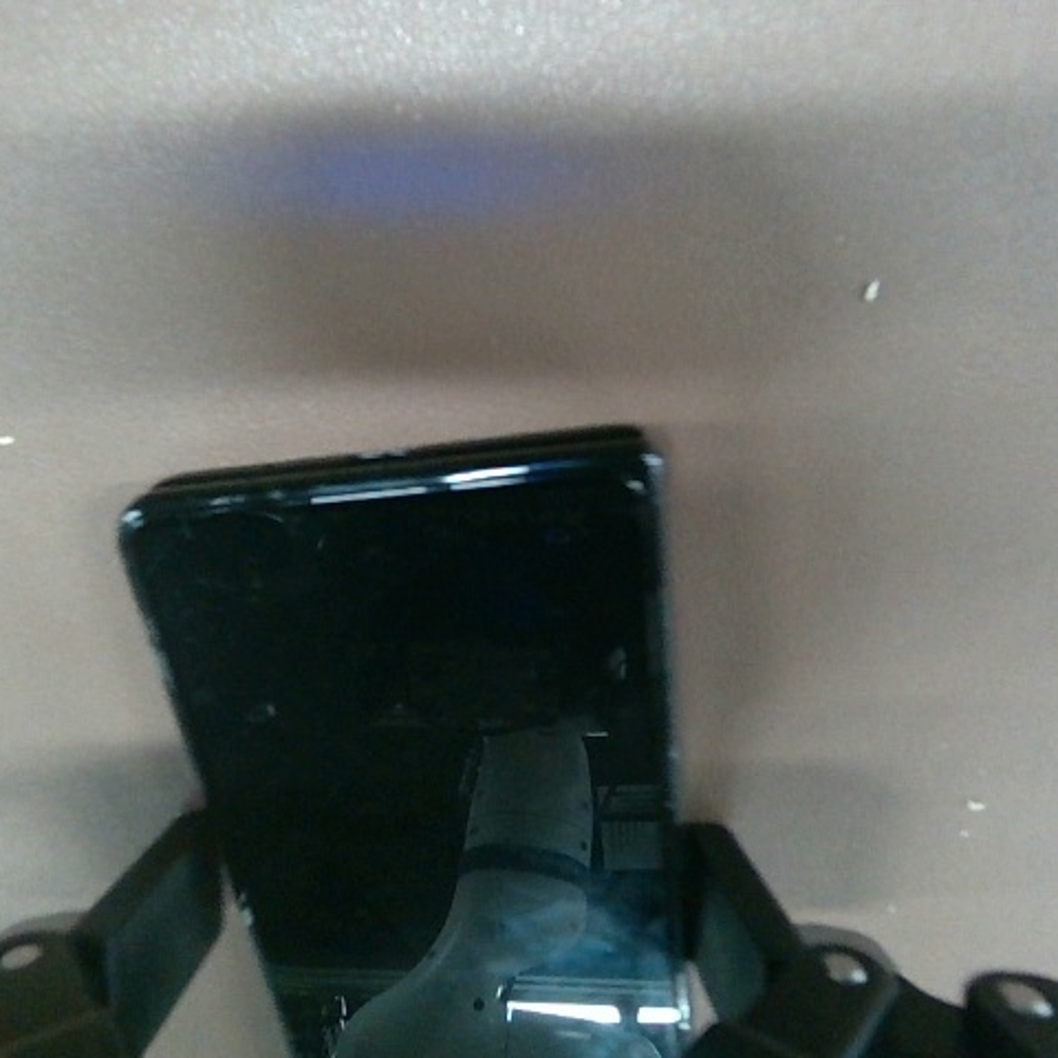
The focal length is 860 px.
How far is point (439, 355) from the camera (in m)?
0.11
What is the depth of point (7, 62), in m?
0.09
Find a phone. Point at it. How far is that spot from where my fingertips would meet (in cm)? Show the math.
Where the fingertips would meet: at (463, 843), depth ≈ 16.4 cm
Phone: at (408, 640), depth ≈ 11.7 cm
Forward = object depth − fingertip depth = 11.7 − 16.4 = -4.7 cm
Right of the fingertips ≈ -0.4 cm
Down from the fingertips ≈ -4.5 cm
Straight-line distance = √(forward² + right² + down²) = √((-4.7)² + (-0.4)² + (-4.5)²) = 6.5 cm
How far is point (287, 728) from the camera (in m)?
0.12
